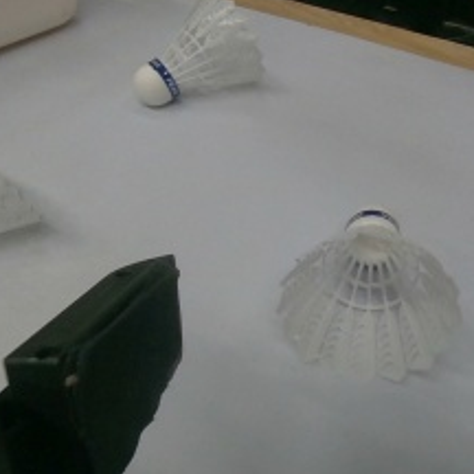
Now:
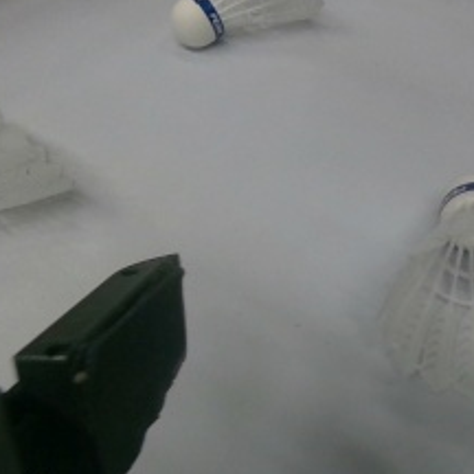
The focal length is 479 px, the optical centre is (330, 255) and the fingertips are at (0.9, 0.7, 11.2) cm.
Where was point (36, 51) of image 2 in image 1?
[15, 109]
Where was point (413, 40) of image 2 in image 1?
[342, 99]
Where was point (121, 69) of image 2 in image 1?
[89, 124]
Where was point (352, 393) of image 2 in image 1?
[263, 378]
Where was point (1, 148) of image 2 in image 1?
out of view
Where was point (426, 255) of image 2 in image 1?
[328, 266]
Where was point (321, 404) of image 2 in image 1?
[237, 387]
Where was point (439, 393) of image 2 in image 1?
[335, 377]
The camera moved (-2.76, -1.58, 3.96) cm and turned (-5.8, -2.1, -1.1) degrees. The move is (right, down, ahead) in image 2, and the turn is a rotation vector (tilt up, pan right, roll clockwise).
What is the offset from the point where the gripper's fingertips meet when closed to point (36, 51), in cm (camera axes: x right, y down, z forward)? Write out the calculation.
In image 1: (15, 109)
Lens distortion: small
Without the rotation = (15, 109) rotated by (5.8, 2.1, 1.1) degrees = (32, 52)
Disparity in x = 32 - 36 = -4 px, too small to triangulate
Depth by eye ≈ 25.9 cm
Right of the camera ≈ -16.1 cm
Down from the camera ≈ -11.2 cm
From the fingertips = (right, down, depth) - fingertips = (-16.1, -11.2, 25.9) - (0.9, 0.7, 11.2) = (-17.0, -11.9, 14.7) cm
Would closing now pinch that exact spot? no
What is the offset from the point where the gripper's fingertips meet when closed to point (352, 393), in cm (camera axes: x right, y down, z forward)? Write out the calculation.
In image 1: (263, 378)
Lens distortion: small
Without the rotation = (263, 378) rotated by (5.8, 2.1, 1.1) degrees = (280, 326)
Disparity in x = 280 - 352 = -72 px
Pixels from centre = 280 - 330 = -50 px
Depth = (focal length · move right - pixels from centre · move ahead) / disparity = (479 · (-2.76) - (-50) · 3.96) / (-72) = (-1322.04 - (-198)) / (-72) = -1124.04 / (-72) = 15.6 cm
Right of the camera = (x - centre x) · depth / focal length = (352 - 330) · 15.6 / 479 = 0.7 cm
Down from the camera = (y - centre y) · depth / focal length = (393 - 255) · 15.6 / 479 = 4.5 cm
From the fingertips = (right, down, depth) - fingertips = (0.7, 4.5, 15.6) - (0.9, 0.7, 11.2) = (-0.2, 3.8, 4.4) cm
Would closing now pinch that exact spot? no
